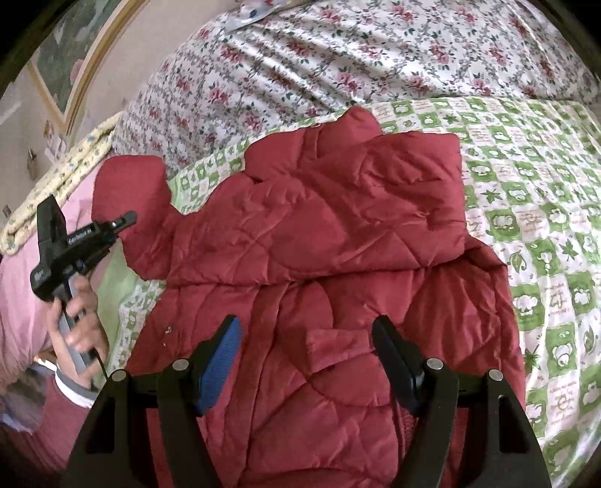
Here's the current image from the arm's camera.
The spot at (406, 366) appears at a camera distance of 70 millimetres.
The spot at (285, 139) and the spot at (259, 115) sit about 142 millimetres from each other.
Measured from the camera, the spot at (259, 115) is 442 millimetres away.
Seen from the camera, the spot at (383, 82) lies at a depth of 335 millimetres.
